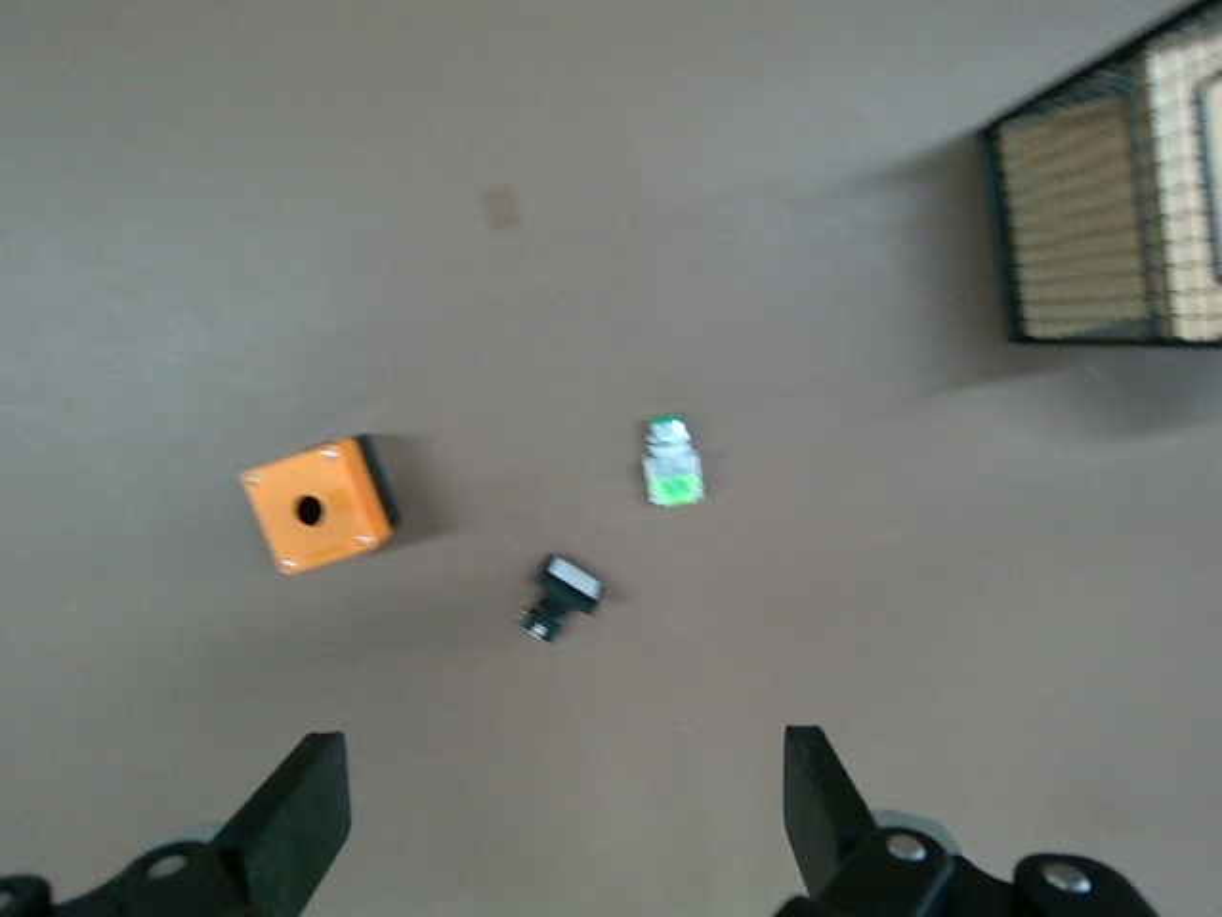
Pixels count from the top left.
How much is the width of the orange box, in meters? Roughly is fine. -> 0.08
How far off is the orange box from whoever took this picture, in meters? Roughly is fine. -> 0.51
